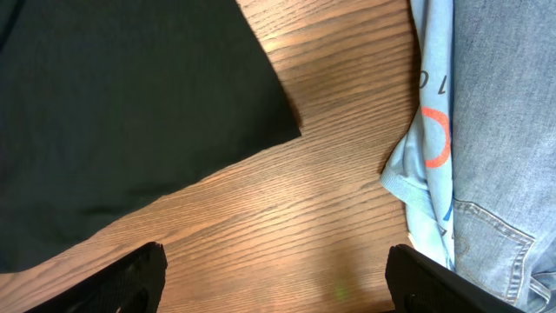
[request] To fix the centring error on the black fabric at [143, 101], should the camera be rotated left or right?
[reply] left
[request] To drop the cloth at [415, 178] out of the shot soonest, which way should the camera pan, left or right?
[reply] left
